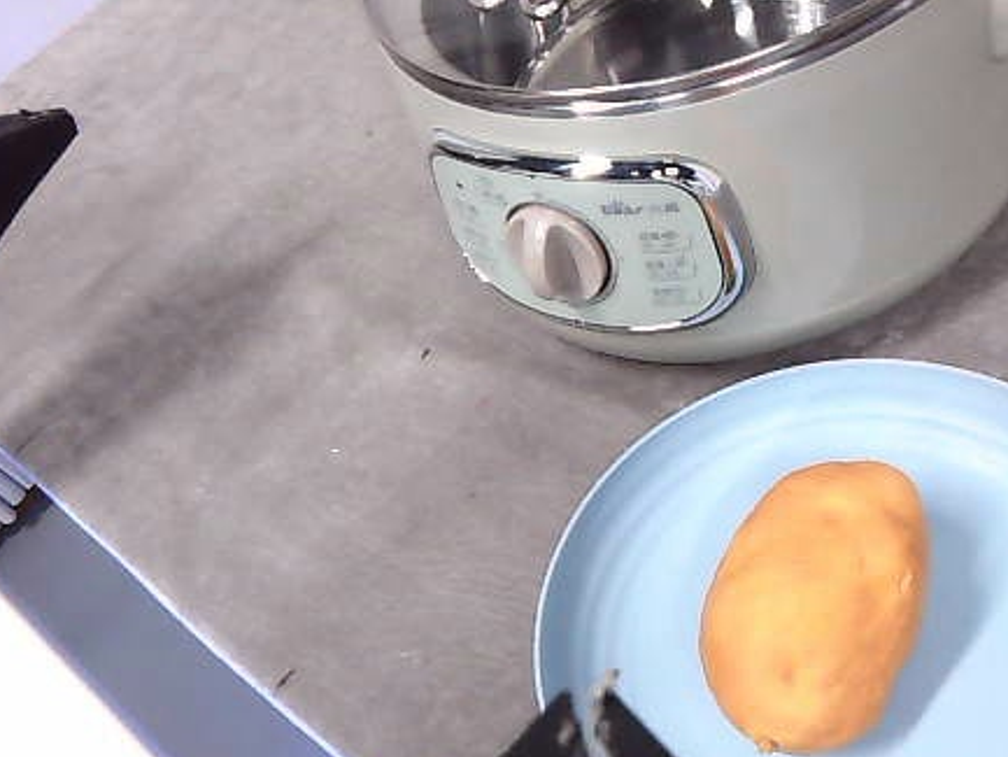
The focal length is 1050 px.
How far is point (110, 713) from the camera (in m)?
0.424
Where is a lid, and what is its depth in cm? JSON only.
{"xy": [571, 36], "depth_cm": 46.4}
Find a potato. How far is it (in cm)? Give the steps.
Pixel: (813, 606)
Endpoints: (754, 742), (879, 464)
Size in pixels = √((879 − 754)² + (742 − 464)²) = 305 px
Physical size ≈ 9.2 cm
Distance = focal length × physical size / size in pixels = 1050 × 9.2 / 305 = 31.7 cm
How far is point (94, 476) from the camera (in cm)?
49.5
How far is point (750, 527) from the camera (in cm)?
32.1
